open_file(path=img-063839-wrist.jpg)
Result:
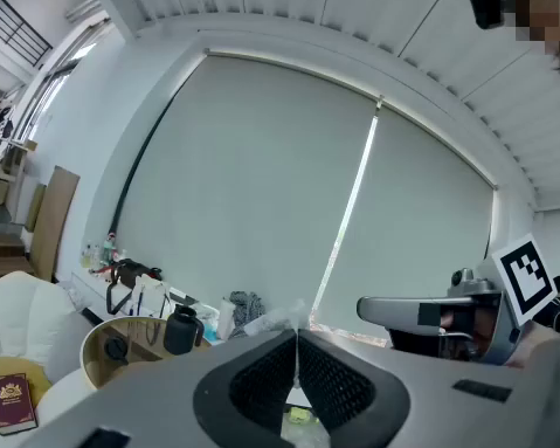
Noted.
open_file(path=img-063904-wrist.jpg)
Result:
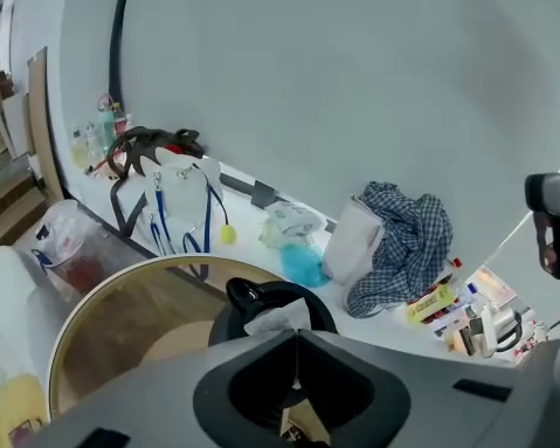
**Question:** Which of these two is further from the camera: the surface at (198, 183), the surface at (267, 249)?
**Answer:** surface at (267, 249)

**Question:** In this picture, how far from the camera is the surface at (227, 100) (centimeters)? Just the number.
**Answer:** 48.9

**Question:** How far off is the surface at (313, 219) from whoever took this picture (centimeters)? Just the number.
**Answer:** 54.8

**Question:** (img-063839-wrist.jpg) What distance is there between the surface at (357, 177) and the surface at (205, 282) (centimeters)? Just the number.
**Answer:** 132.3

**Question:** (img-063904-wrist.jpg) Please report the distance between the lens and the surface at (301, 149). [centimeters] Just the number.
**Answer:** 49.4

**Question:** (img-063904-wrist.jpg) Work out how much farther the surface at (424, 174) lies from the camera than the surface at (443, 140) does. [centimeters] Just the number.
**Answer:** 6.3

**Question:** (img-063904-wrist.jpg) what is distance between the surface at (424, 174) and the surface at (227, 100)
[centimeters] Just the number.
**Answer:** 61.2

